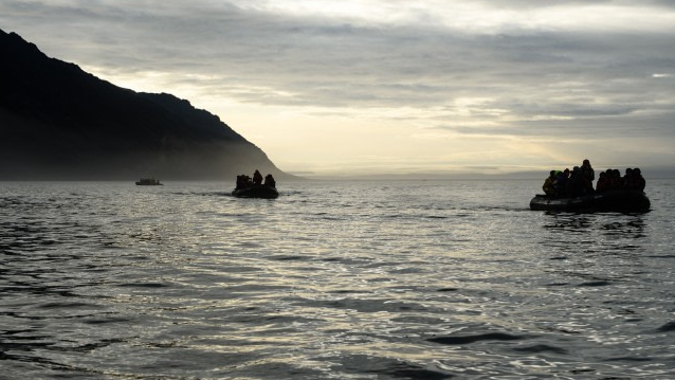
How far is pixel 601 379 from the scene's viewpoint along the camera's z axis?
9679 mm

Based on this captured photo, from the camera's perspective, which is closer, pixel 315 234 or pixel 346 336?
pixel 346 336

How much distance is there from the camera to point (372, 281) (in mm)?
19115

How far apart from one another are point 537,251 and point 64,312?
18140 millimetres

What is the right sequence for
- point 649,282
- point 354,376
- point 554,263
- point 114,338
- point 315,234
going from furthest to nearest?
point 315,234, point 554,263, point 649,282, point 114,338, point 354,376

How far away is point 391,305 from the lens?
1520cm

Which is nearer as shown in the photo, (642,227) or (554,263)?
(554,263)

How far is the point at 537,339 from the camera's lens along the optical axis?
39.8 feet

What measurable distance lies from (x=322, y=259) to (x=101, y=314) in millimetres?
11240

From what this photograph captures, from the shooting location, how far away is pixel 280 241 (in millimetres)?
31384

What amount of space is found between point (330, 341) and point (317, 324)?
140 centimetres

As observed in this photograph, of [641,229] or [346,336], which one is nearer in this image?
[346,336]

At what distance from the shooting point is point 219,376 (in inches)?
368

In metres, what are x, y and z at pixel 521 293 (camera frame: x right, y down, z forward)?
(3.93, 2.23, 17.19)

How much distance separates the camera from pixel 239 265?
22.6m

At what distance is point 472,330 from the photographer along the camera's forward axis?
41.8 ft

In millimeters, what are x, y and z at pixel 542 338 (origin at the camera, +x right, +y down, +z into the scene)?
(3107, 2257, 12205)

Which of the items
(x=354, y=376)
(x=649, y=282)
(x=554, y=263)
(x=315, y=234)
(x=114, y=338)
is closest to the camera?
(x=354, y=376)

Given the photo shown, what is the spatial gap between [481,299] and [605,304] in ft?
7.70

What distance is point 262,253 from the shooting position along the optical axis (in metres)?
26.2

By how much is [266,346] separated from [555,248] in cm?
1969

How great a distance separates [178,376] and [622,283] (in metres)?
13.1

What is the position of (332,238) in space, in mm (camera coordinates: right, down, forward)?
(-212, 2071, 33419)
